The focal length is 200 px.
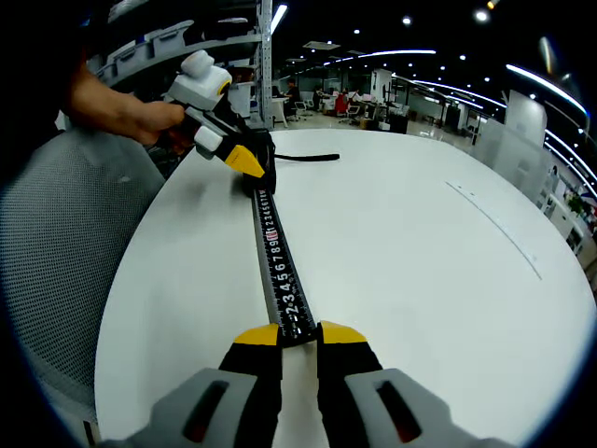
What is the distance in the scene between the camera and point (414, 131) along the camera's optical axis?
3.995 meters

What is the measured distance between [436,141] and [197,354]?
1085 mm

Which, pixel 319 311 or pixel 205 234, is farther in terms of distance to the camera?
pixel 205 234

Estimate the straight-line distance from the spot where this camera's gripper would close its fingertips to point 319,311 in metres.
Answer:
0.019

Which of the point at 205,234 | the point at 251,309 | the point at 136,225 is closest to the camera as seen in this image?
the point at 251,309

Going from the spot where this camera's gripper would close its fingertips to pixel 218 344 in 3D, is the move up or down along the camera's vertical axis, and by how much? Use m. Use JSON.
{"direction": "down", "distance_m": 0.022}

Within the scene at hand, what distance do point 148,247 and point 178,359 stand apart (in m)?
0.149

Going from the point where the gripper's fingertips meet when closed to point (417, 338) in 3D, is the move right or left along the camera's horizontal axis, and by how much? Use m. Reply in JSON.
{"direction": "right", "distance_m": 0.086}

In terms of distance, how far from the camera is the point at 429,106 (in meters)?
4.208

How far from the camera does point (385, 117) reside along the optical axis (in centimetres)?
392.7

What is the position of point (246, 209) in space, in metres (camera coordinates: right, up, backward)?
(-0.071, 0.027, -0.244)

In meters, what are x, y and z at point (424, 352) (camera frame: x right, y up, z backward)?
(0.094, -0.093, -0.108)

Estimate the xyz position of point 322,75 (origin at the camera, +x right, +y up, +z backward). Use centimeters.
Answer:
(61.8, 488.1, -476.8)

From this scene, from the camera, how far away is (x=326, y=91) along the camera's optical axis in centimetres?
501.7

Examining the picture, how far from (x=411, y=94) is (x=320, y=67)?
2966mm

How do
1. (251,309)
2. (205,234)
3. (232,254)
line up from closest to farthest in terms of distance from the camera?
(251,309) < (232,254) < (205,234)

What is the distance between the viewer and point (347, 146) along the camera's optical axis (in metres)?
0.470

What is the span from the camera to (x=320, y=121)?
420.4 cm

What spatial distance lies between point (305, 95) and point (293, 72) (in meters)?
1.016

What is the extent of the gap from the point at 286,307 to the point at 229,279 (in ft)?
0.216

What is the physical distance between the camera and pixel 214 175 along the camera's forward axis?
0.329 m

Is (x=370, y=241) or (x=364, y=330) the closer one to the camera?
(x=364, y=330)

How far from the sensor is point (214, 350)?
0.113m

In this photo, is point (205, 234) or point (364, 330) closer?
point (364, 330)

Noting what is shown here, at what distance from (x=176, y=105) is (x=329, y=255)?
25.8cm

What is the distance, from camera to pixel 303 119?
4.337m

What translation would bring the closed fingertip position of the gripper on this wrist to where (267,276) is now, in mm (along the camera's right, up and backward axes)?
(-32, 25, -28)
